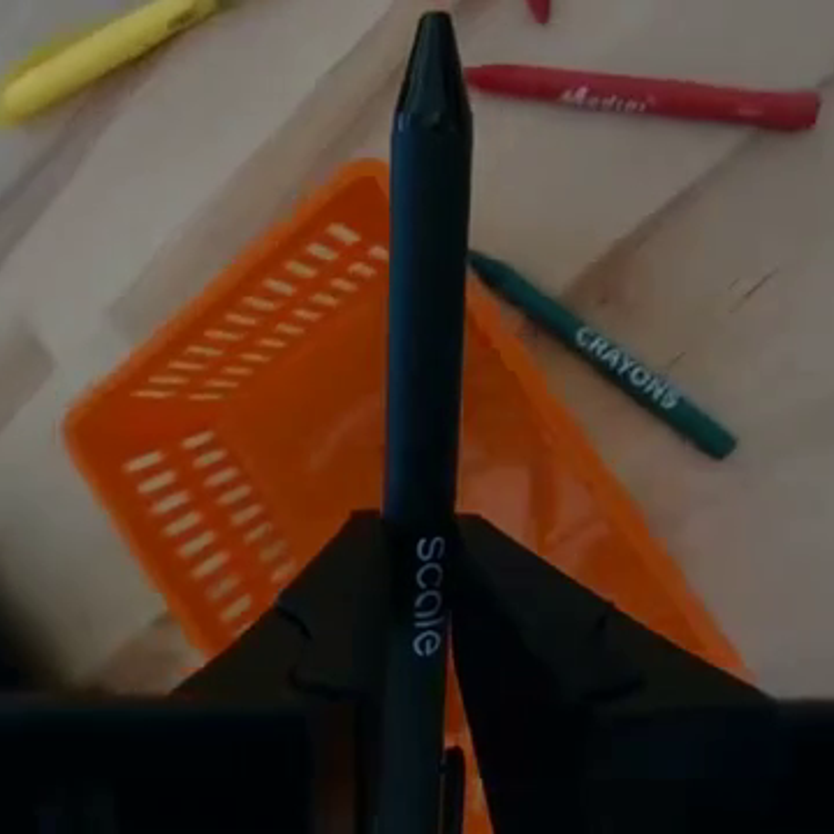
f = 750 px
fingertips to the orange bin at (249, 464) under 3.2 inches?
Nope
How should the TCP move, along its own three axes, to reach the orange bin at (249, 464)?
1.8 inches left, then 1.6 inches down, then 5.0 inches forward
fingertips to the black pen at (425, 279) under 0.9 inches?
Nope
